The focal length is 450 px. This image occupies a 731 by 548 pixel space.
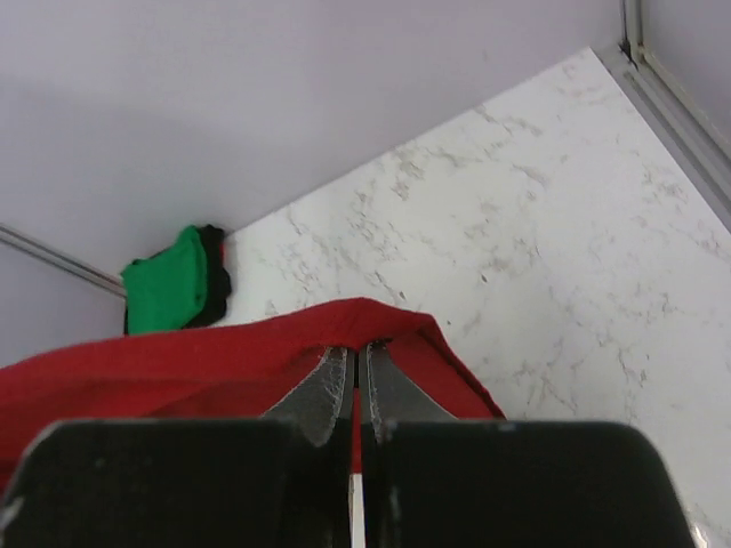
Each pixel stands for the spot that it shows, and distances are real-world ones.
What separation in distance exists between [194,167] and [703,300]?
32.21 inches

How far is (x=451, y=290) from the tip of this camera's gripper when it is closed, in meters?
0.520

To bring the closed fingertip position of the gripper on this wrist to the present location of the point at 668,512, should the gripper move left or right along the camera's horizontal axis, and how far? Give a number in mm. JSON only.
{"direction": "right", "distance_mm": 23}

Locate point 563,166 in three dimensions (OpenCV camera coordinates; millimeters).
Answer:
(293, -159, 649)

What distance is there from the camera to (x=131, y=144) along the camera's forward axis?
792 millimetres

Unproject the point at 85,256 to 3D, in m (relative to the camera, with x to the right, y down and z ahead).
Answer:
(-0.642, -0.043, 1.021)

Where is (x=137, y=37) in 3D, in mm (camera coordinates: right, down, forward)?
(-329, -347, 644)

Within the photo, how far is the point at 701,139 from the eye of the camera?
1.879ft

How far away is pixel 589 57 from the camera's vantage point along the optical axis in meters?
0.716

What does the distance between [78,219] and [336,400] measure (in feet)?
3.399

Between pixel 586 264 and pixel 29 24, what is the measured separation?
82.3 centimetres

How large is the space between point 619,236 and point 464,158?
0.289m

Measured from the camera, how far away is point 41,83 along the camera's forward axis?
0.686 meters

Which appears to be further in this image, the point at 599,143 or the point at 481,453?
the point at 599,143

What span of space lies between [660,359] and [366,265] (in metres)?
0.437

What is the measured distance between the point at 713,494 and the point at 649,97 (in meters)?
0.524

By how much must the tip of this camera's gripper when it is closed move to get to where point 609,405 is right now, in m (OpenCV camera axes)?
(0.271, 0.122, 0.336)

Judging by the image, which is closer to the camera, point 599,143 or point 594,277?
point 594,277

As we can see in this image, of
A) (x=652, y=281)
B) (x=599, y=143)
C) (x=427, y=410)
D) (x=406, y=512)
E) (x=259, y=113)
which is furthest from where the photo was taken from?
(x=259, y=113)

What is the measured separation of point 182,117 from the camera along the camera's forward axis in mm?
757

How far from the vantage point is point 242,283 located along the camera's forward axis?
90.7cm

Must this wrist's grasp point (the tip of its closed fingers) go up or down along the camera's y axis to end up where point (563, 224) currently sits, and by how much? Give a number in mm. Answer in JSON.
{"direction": "up", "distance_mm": 90}

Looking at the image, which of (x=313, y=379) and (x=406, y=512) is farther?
(x=313, y=379)

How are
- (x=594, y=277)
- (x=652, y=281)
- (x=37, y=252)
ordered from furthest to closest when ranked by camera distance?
(x=37, y=252) > (x=594, y=277) > (x=652, y=281)

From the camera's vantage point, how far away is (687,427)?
1.452ft

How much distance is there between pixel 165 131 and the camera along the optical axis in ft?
2.556

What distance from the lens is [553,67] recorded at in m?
0.745
